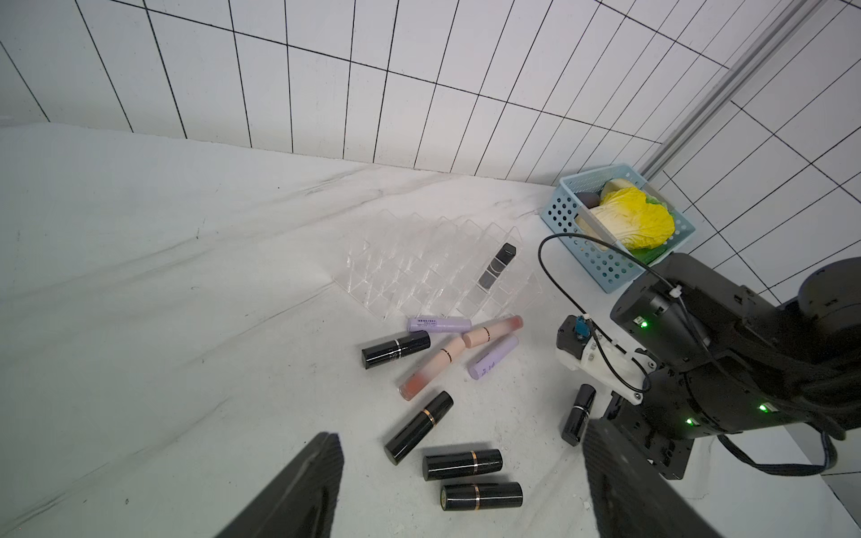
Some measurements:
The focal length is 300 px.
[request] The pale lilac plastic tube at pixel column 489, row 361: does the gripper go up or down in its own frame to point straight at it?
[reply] down
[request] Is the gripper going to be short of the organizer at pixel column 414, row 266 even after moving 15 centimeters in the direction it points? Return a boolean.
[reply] true
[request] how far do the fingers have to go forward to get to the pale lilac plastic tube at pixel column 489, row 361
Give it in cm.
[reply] about 21.8 centimeters
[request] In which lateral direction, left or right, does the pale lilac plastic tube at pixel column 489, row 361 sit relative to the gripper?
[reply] right
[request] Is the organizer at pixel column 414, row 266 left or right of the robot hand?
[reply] left
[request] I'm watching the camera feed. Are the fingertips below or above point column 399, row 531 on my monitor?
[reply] above
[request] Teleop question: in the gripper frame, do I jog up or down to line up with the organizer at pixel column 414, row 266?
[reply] down
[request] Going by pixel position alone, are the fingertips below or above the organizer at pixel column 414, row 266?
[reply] below
